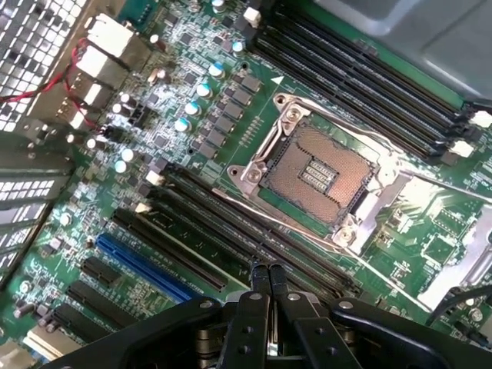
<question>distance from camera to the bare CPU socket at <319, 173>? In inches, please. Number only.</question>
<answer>7.7</answer>
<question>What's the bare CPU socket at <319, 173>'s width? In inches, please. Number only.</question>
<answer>2.3</answer>
